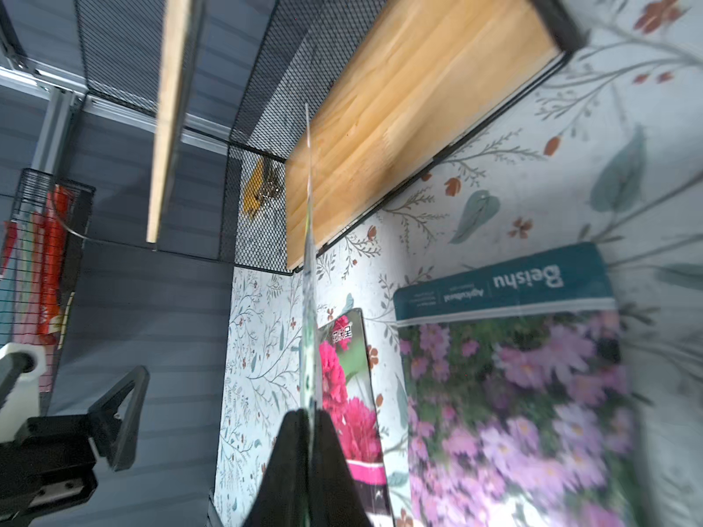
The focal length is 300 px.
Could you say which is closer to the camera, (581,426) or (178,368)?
(581,426)

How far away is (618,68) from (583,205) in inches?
2.18

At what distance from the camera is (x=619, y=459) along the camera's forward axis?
124mm

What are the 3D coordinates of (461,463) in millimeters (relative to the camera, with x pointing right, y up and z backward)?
(55, -97, -164)

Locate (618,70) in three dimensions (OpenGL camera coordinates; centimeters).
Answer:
(11.3, 7.7, -14.3)

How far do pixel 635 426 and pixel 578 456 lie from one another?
0.021m

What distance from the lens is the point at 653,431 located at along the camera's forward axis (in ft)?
0.394

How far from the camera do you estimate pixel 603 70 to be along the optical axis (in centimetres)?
14.7

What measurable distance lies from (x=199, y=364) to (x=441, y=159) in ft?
1.974

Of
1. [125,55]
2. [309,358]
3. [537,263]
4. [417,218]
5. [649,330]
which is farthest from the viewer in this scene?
[125,55]

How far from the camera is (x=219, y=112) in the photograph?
65.9 cm

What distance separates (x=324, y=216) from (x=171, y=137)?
6.50 inches

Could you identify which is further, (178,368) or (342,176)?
(178,368)

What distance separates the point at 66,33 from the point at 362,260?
0.666 m

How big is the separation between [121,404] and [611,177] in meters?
0.395

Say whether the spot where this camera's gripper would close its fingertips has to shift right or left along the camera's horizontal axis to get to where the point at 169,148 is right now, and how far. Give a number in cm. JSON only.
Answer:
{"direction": "left", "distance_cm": 9.8}

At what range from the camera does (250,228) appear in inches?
22.36

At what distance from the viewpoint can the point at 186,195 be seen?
2.120 feet

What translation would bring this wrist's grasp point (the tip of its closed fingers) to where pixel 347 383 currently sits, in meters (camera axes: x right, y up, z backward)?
(0.008, -0.046, -0.160)

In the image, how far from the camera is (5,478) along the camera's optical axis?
176mm

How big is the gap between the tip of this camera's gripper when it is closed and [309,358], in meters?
0.021

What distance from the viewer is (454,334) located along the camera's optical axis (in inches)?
6.95

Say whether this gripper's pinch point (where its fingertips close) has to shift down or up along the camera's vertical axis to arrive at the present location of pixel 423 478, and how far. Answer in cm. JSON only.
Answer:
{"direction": "down", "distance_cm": 6.8}

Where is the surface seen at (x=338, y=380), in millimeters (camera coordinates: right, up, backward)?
(-14, -97, -265)

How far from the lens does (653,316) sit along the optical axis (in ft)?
0.409

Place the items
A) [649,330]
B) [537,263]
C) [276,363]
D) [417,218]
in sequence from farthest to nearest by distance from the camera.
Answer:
[276,363] → [417,218] → [537,263] → [649,330]

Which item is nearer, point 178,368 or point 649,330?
point 649,330
